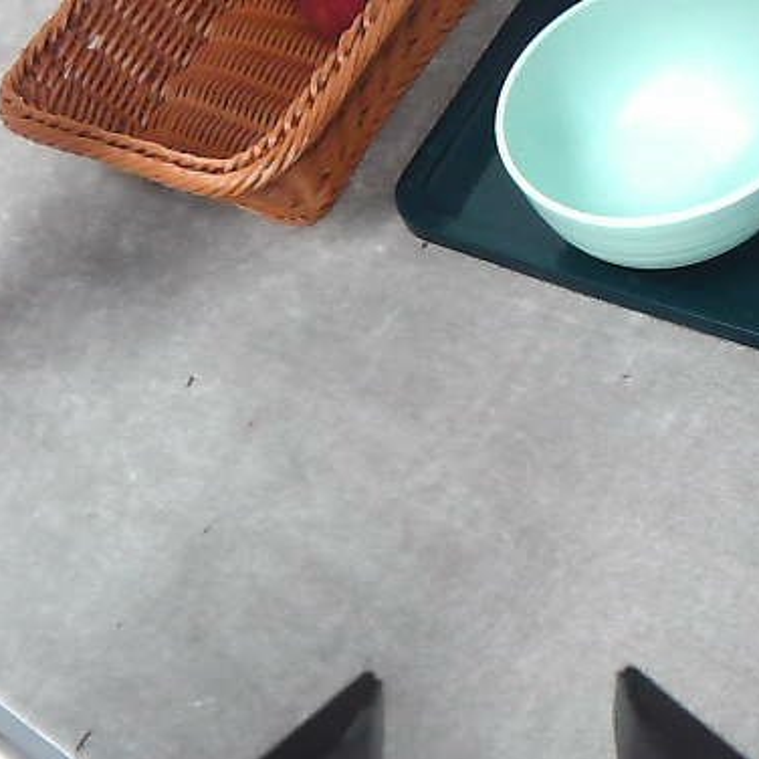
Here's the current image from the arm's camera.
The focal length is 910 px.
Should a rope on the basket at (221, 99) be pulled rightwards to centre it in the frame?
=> Yes
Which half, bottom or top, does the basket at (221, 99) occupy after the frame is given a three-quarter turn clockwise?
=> Bottom
